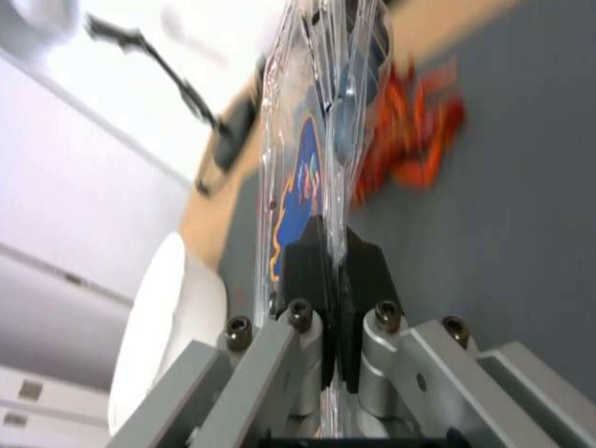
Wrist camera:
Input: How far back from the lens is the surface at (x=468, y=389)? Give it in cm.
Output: Around 6.4 centimetres.
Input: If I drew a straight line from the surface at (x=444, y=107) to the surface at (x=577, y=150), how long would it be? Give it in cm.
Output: ~9.7 centimetres
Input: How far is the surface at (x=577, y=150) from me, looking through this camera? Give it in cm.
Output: 20.5 centimetres, roughly.
